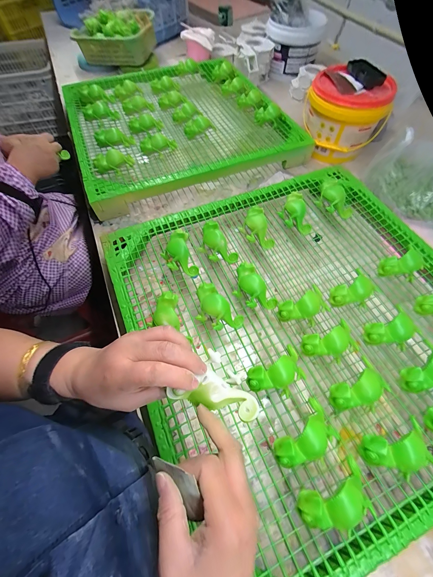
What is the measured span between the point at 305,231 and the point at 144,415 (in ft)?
1.513

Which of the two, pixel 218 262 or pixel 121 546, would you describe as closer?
pixel 121 546

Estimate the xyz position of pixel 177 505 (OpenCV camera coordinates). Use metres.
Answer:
(-0.030, 0.169, 0.191)

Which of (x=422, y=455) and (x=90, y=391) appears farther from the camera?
(x=422, y=455)

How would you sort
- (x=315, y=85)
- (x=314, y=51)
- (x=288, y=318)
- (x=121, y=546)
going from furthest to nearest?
(x=314, y=51) > (x=315, y=85) > (x=288, y=318) > (x=121, y=546)

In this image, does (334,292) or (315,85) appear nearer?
(334,292)

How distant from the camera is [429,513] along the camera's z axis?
303mm

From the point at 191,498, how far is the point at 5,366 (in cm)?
23.3

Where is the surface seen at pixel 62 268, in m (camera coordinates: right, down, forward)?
(-0.444, -0.058, 0.708)

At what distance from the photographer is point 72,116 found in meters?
0.709

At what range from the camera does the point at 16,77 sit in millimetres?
1054

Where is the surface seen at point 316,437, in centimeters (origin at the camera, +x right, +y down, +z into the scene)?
(12.8, 19.1, 31.5)

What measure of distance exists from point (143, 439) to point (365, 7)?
161.9cm

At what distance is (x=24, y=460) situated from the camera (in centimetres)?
16.3

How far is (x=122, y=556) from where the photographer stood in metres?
0.172

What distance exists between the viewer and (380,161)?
586 millimetres

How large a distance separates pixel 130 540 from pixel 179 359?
0.142m

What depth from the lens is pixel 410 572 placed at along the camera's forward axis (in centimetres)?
31.7

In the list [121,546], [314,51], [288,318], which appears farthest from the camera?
[314,51]

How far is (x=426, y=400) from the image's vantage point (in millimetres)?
370

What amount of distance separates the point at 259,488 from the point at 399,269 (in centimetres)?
43.8

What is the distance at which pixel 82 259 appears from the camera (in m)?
0.732

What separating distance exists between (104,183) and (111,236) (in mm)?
162
